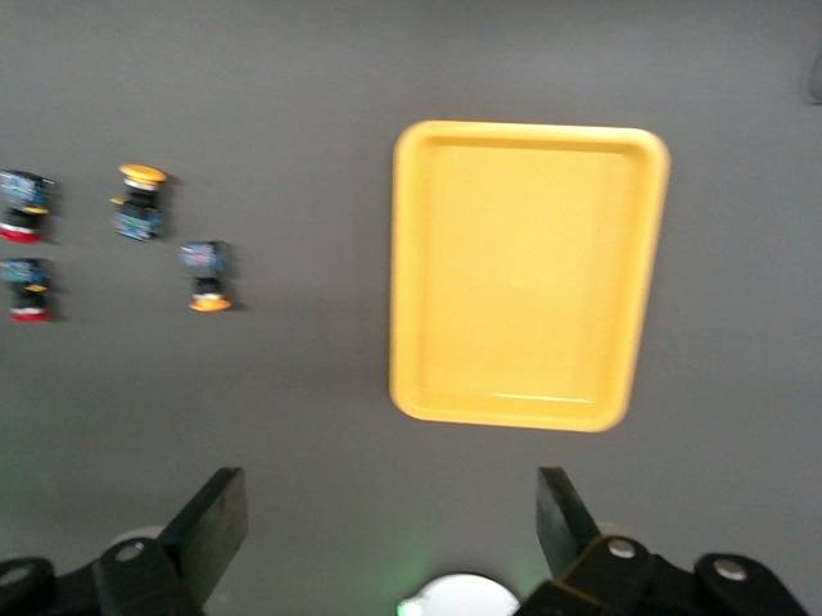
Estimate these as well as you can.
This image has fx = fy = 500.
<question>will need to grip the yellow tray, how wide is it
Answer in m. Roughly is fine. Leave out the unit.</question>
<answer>0.27</answer>
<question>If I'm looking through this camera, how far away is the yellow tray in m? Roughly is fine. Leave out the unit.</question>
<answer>0.54</answer>
